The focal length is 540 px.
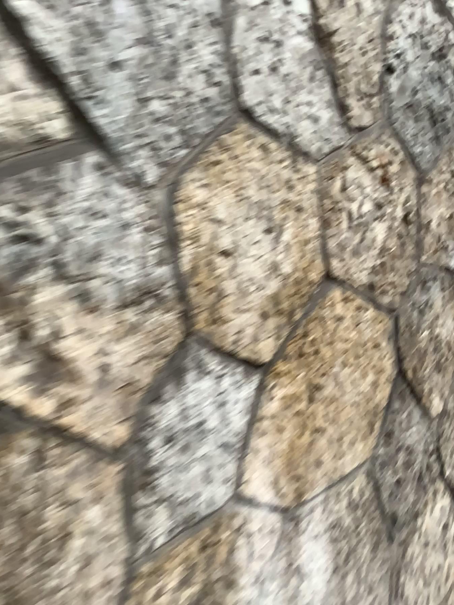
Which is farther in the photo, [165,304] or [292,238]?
[292,238]

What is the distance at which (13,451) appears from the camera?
70 cm

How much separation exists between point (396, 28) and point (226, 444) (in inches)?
39.8

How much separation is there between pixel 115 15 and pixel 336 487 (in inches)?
40.4

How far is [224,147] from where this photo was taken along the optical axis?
903mm

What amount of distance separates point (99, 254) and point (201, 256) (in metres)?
0.19

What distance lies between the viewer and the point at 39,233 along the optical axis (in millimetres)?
703

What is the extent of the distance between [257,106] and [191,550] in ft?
2.57

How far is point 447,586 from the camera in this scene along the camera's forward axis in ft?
5.47

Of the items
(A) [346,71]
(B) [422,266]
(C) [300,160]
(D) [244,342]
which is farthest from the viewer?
(B) [422,266]

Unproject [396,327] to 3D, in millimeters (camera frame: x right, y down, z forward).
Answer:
(422, 62, 1333)

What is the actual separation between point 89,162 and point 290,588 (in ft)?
3.06

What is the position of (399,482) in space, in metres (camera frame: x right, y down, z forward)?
(0.45, 0.47, 1.41)

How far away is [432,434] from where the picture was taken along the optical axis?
1.50 m

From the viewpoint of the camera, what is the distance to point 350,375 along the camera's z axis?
1.22m

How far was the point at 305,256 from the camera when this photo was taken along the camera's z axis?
1067mm

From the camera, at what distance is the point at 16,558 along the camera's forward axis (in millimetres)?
715

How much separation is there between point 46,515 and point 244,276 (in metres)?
0.49

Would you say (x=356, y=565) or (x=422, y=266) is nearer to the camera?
(x=356, y=565)

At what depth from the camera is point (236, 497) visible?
1.00 metres

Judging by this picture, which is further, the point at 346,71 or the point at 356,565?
the point at 356,565

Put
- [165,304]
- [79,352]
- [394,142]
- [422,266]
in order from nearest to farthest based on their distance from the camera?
[79,352] < [165,304] < [394,142] < [422,266]

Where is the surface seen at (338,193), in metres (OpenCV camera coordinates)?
(0.24, -0.23, 1.13)
